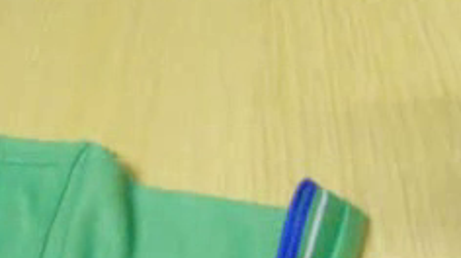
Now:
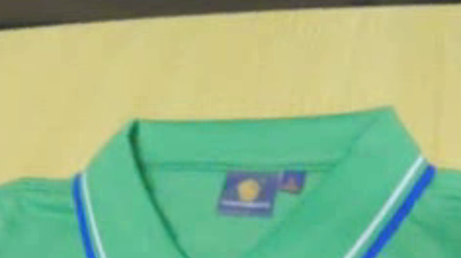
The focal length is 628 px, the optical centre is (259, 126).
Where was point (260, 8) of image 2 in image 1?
out of view
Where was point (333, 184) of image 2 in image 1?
out of view
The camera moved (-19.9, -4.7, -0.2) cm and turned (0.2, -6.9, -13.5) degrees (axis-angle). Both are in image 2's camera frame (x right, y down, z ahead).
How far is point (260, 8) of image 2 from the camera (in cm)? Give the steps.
Match in image 1: out of view, so can't triangulate
Depth by eye ≈ 41.2 cm
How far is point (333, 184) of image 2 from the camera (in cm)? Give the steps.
Match in image 1: out of view, so can't triangulate
Depth by eye ≈ 28.7 cm
